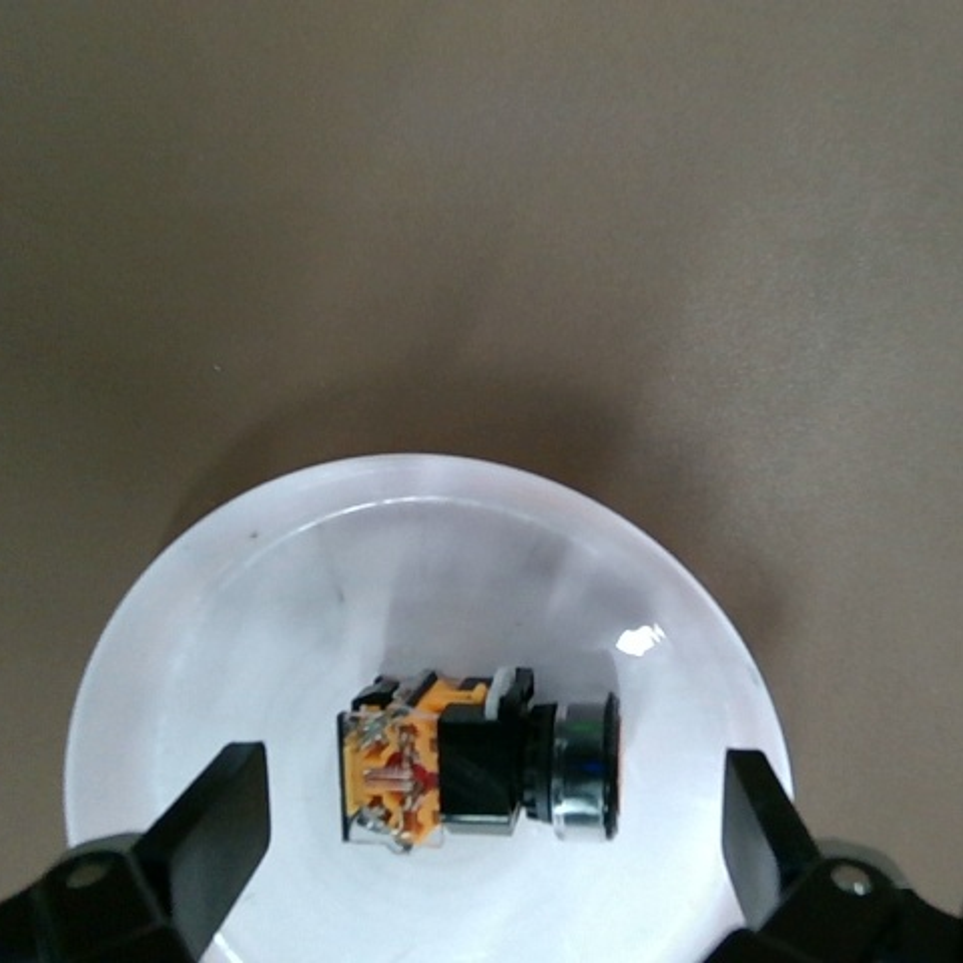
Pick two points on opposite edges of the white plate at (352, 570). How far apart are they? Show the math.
True span ≈ 17.9 cm
Edge pixels: (75, 709), (773, 709)
Apparent span = 773 − 75 = 698 px
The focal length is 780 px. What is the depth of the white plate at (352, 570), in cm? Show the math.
Depth = focal length × true span / apparent span = 780 × 17.9 / 698 = 20.0 cm
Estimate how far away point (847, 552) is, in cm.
20.0
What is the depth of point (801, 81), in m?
0.190
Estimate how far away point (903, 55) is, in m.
0.188
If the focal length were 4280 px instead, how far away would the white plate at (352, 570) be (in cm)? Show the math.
Depth = focal length × true span / apparent span = 4280 × 17.9 / 698 = 109.8 cm
